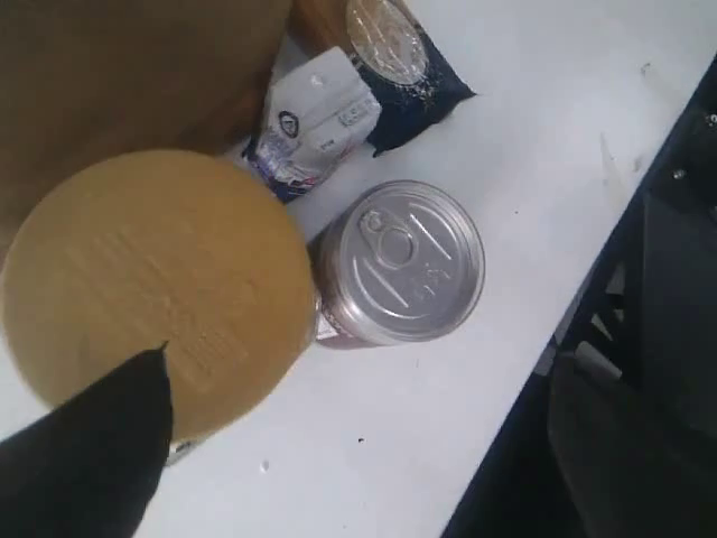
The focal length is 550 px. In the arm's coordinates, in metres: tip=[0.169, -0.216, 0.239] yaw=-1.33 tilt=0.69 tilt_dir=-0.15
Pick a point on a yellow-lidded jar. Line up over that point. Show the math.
Yellow-lidded jar: at (157, 280)
Where the gripper would land: (244, 393)
Offset right in the picture ~ -0.047 m
Offset up in the picture ~ 0.033 m
Picture right, in the arm's axes = (cos(yaw), sin(yaw)) = (cos(-1.33), sin(-1.33)) = (0.238, -0.971)
Picture up, in the arm's axes = (-sin(yaw), cos(yaw)) = (0.971, 0.238)
Move = offset right * picture right + offset up * picture up = -0.047 * (0.238, -0.971) + 0.033 * (0.971, 0.238) = (0.021, 0.053) m
Goal = tip + move = (0.169, -0.216) + (0.021, 0.053) = (0.190, -0.163) m
Length of the move = sqrt(0.021**2 + 0.053**2) = 0.057 m
Already lined up (within 0.02 m)? 0.057 >= 0.02, so no
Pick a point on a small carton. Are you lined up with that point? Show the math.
Small carton: at (314, 112)
Where the gripper would land: (244, 393)
Offset right in the picture ~ 0.014 m
Offset up in the picture ~ 0.131 m
Picture right, in the arm's axes = (cos(yaw), sin(yaw)) = (cos(-1.33), sin(-1.33)) = (0.238, -0.971)
Picture up, in the arm's axes = (-sin(yaw), cos(yaw)) = (0.971, 0.238)
Move = offset right * picture right + offset up * picture up = 0.014 * (0.238, -0.971) + 0.131 * (0.971, 0.238) = (0.131, 0.018) m
Goal = tip + move = (0.169, -0.216) + (0.131, 0.018) = (0.300, -0.198) m
Length of the move = sqrt(0.131**2 + 0.018**2) = 0.132 m
Lined up (within 0.02 m)? 0.132 >= 0.02, so no
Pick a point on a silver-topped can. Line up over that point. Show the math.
Silver-topped can: at (409, 263)
Where the gripper would land: (244, 393)
Offset right in the picture ~ 0.057 m
Offset up in the picture ~ 0.056 m
Picture right, in the arm's axes = (cos(yaw), sin(yaw)) = (cos(-1.33), sin(-1.33)) = (0.238, -0.971)
Picture up, in the arm's axes = (-sin(yaw), cos(yaw)) = (0.971, 0.238)
Move = offset right * picture right + offset up * picture up = 0.057 * (0.238, -0.971) + 0.056 * (0.971, 0.238) = (0.068, -0.042) m
Goal = tip + move = (0.169, -0.216) + (0.068, -0.042) = (0.237, -0.258) m
Length of the move = sqrt(0.068**2 + (-0.042)**2) = 0.080 m
Already lined up (within 0.02 m)? 0.080 >= 0.02, so no
